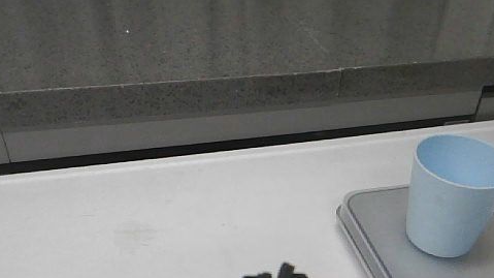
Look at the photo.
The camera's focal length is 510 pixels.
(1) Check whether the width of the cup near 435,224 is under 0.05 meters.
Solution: No.
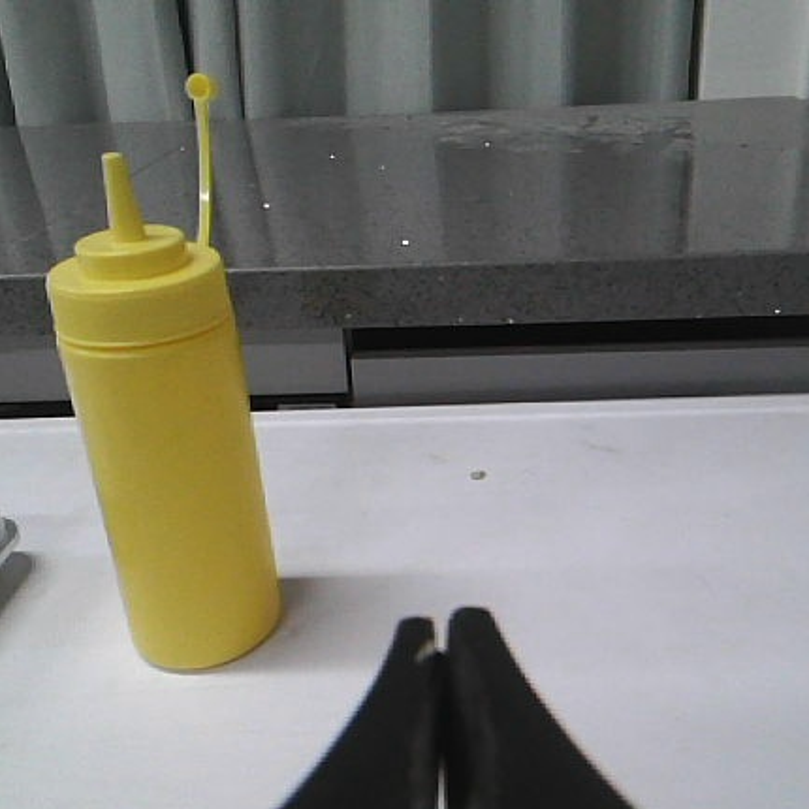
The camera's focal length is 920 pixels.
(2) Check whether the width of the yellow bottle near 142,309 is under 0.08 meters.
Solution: Yes.
